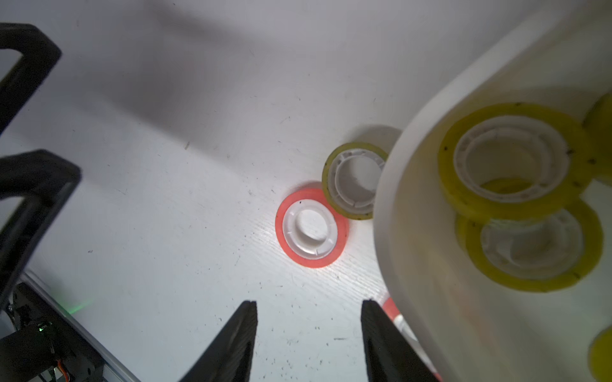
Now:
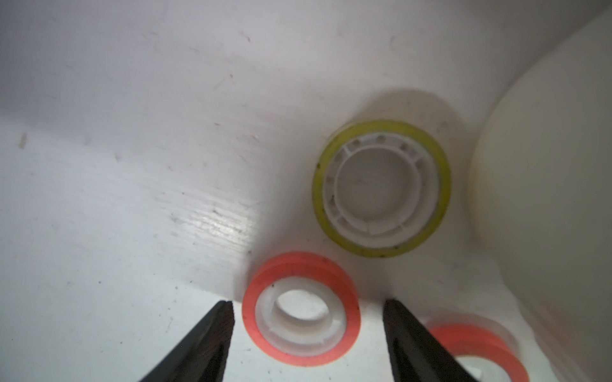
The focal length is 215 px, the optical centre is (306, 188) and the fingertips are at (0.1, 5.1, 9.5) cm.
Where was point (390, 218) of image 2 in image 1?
[368, 201]
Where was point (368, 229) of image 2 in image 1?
[354, 204]
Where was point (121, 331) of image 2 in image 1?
[210, 261]
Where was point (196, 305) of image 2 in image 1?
[253, 249]
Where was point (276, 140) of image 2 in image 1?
[308, 151]
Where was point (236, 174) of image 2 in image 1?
[286, 169]
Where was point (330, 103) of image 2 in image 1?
[339, 133]
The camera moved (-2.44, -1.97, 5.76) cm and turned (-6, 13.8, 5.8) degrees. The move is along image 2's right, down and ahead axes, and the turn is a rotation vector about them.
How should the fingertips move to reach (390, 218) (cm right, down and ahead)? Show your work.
Match in image 1: (368, 201)
Lens distortion: small
Corrected for the turn = (368, 201) rotated by (6, -13.8, -5.8) degrees = (314, 175)
Disparity in x = 314 − 390 = -76 px
Pixels from centre = 314 − 306 = 8 px
Depth = (focal length × move right − pixels from centre × move ahead) ÷ disparity = (215 × (-2.44) − 8 × 5.76) ÷ (-76) = (-524.6 − 46.08) ÷ (-76) = -570.68 ÷ (-76) = 7.5 cm
Right of the camera = (x − centre x) × depth ÷ focal length = (390 − 306) × 7.5 ÷ 215 = 2.9 cm
Down from the camera = (y − centre y) × depth ÷ focal length = (218 − 188) × 7.5 ÷ 215 = 1.0 cm
Offset = (right, down, depth) − fingertips = (2.9, 1.0, 7.5) − (0.1, 5.1, 9.5) = (2.8, -4.1, -2.0) cm
Between the fingers? no
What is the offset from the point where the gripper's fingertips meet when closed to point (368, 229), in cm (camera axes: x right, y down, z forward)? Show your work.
Match in image 1: (354, 204)
Lens distortion: small
Corrected for the turn = (354, 204) rotated by (6, -13.8, -5.8) degrees = (302, 179)
Disparity in x = 302 − 368 = -66 px
Pixels from centre = 302 − 306 = -4 px
Depth = (focal length × move right − pixels from centre × move ahead) ÷ disparity = (215 × (-2.44) − (-4) × 5.76) ÷ (-66) = (-524.6 − (-23.04)) ÷ (-66) = -501.56 ÷ (-66) = 7.6 cm
Right of the camera ≈ 2.2 cm
Down from the camera ≈ 1.3 cm
Offset = (right, down, depth) − fingertips = (2.2, 1.3, 7.6) − (0.1, 5.1, 9.5) = (2.1, -3.8, -1.9) cm
Between the fingers? no
